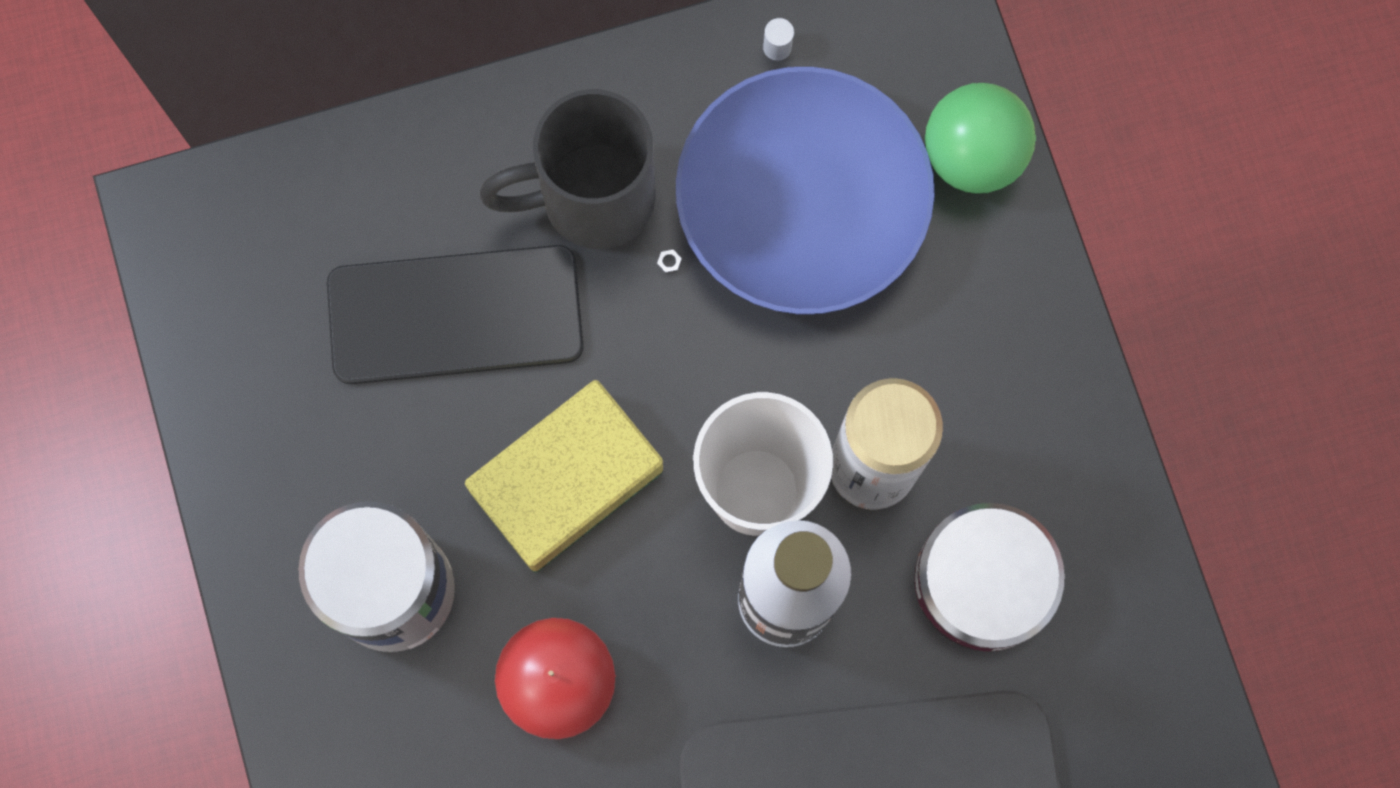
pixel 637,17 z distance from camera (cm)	182.4
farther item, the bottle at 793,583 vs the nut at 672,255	nut
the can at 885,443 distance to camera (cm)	109.3
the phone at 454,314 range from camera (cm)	123.6
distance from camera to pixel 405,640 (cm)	115.6
